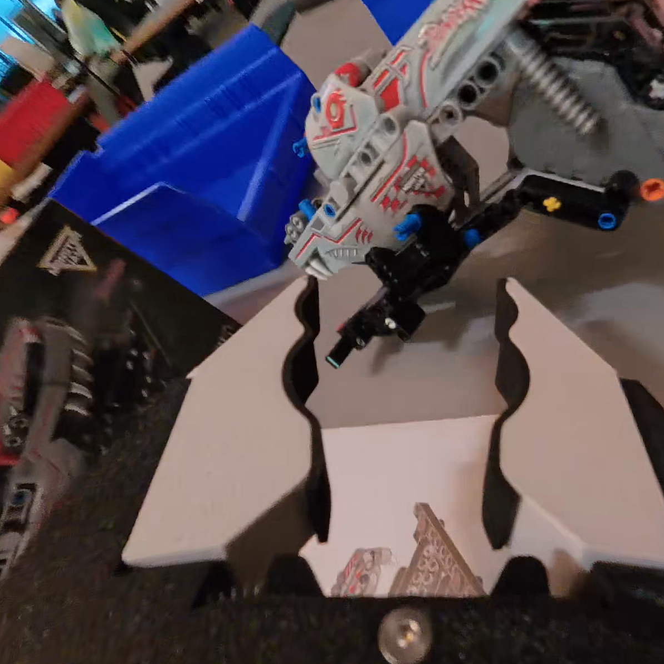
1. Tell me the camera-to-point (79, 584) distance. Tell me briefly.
Point (79, 584) sits 65 mm from the camera.
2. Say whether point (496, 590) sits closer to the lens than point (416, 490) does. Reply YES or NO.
YES
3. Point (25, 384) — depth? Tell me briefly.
The distance from the camera to point (25, 384) is 227 mm.
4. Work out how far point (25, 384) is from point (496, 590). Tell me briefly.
The distance separating point (25, 384) and point (496, 590) is roughly 230 mm.
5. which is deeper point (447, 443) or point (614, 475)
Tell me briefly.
Between point (614, 475) and point (447, 443), the one that lies farther from the camera is point (447, 443).
